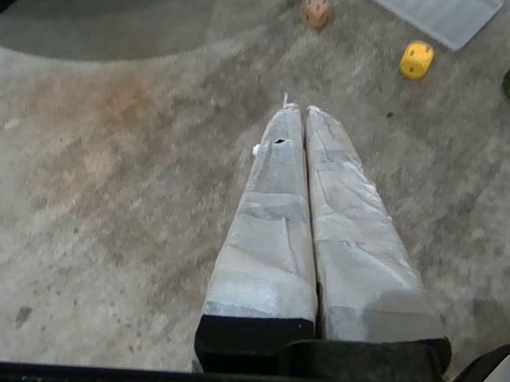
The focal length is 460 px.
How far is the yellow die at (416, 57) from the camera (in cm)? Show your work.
True span ≈ 6.8 cm
Opposite edges: (408, 77), (424, 42)
Span in pixels = √((424 − 408)² + (77 − 42)²) = 38 px
Depth = focal length × true span / span in pixels = 460 × 6.8 / 38 = 82.3 cm
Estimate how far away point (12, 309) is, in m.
0.675
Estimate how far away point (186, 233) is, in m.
0.732
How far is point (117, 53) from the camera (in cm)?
90.6
